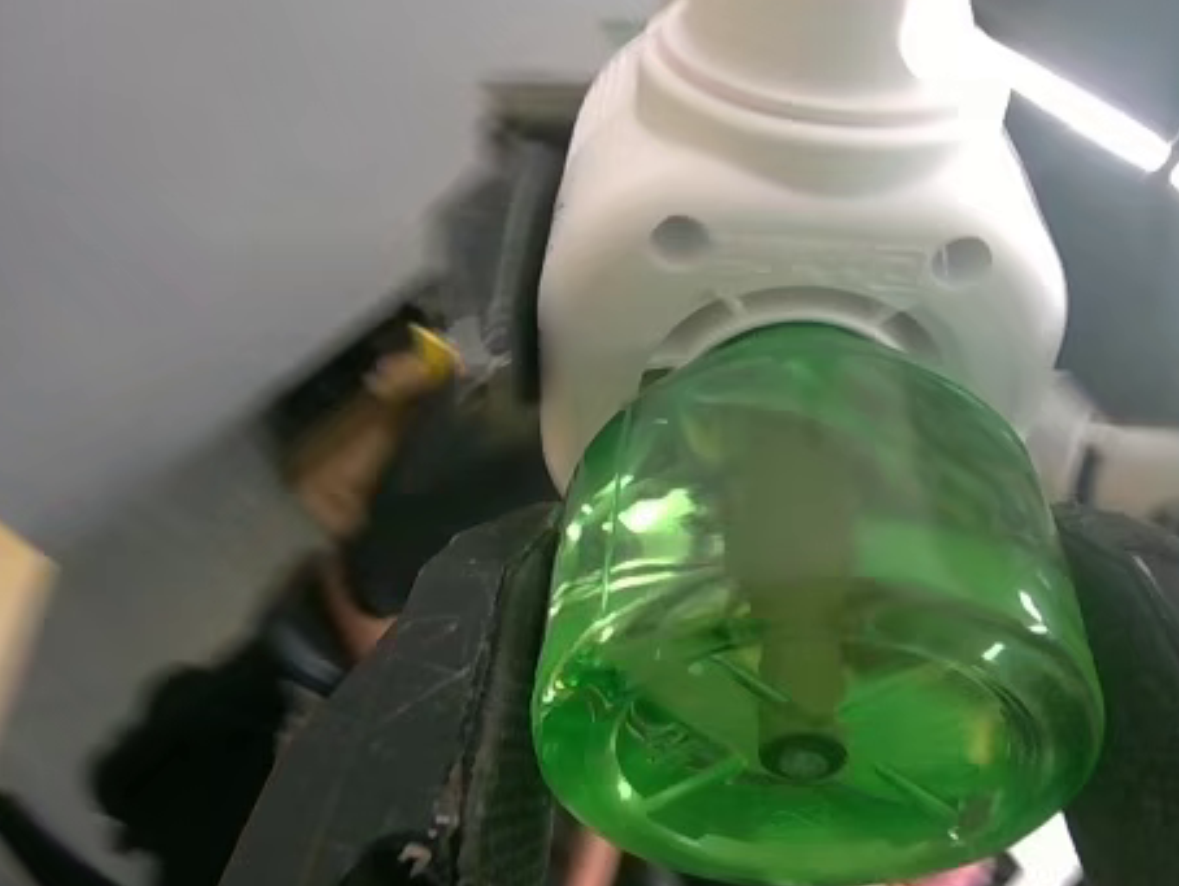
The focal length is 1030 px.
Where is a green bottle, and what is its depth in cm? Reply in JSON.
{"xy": [816, 679], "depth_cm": 7.3}
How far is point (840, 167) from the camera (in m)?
0.089
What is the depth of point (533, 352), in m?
0.108
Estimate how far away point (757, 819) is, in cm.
8.1
